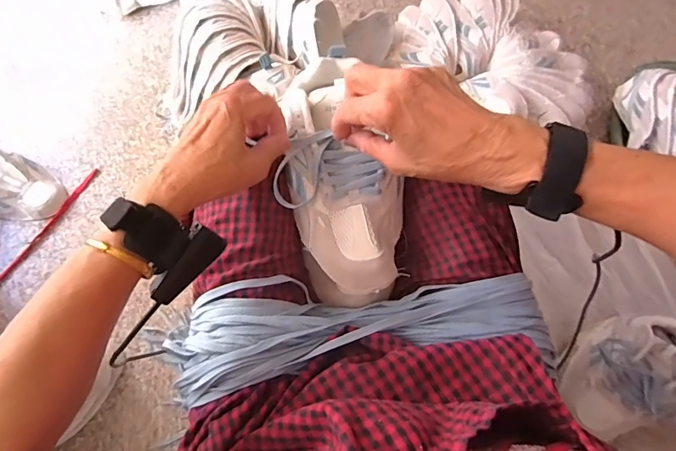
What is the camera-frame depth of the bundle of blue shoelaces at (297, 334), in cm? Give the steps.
Opposite edges: (161, 349), (539, 307)
Actual size across the view ≈ 36.2 cm
Size in pixels = sqrt((539 - 161)^2 + (349 - 307)^2) = 380 px
Focal length ≈ 430 px
Distance from the camera = focal length * actual size / size in pixels = 430 * 36.2 / 380 = 41.0 cm
